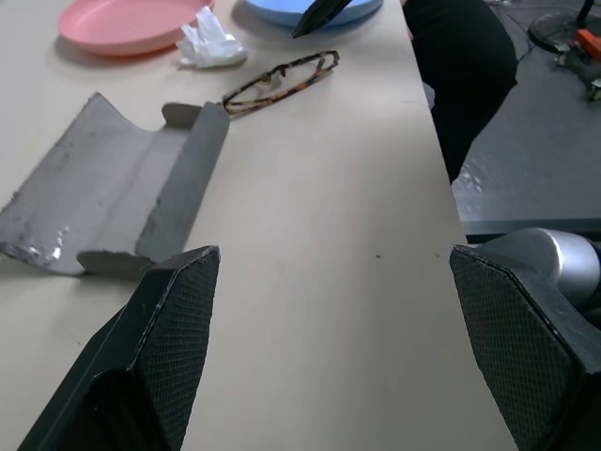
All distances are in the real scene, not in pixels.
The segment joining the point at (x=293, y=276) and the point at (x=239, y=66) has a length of 0.263 m.
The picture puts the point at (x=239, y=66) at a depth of 0.389 m.
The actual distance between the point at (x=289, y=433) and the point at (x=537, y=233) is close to 0.305 m.
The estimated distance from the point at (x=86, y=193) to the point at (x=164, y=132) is 0.085 m.
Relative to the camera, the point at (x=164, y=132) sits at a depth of 0.318 m.
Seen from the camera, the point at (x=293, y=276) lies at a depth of 0.226 m.
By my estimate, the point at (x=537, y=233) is 0.350 m from the camera.
